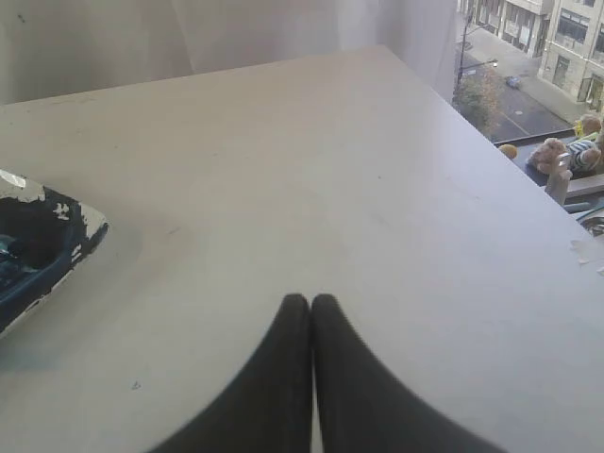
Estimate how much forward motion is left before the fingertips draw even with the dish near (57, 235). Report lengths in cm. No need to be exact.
Roughly 26 cm.
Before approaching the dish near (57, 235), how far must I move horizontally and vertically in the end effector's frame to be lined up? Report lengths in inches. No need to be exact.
8 in to the left and 3 in down.
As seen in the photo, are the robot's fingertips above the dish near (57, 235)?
No.
